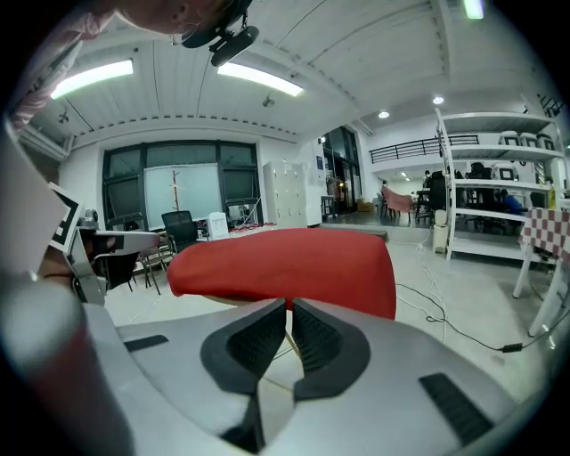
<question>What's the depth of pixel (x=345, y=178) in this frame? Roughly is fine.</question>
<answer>approx. 5.6 meters</answer>
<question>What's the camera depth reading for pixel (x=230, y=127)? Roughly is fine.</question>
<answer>approx. 2.4 meters</answer>
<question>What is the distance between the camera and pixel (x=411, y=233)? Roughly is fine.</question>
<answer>approx. 1.9 meters</answer>
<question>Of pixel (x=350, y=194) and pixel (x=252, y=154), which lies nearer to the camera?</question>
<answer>pixel (x=252, y=154)</answer>
